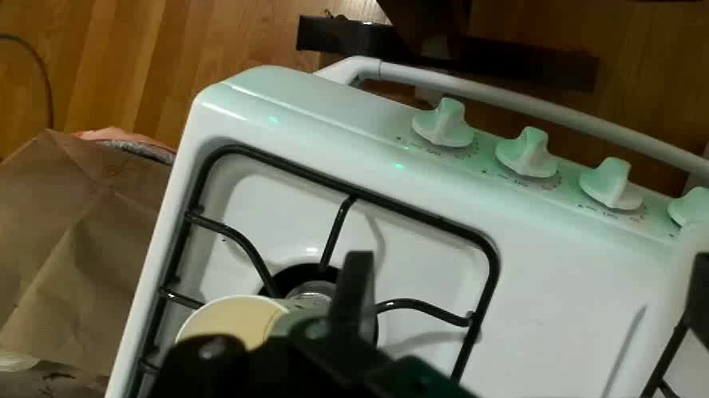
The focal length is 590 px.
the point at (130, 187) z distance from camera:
806 mm
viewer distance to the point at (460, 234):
407 mm
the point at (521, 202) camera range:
394 mm
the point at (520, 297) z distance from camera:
402 mm
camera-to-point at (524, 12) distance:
1244 mm
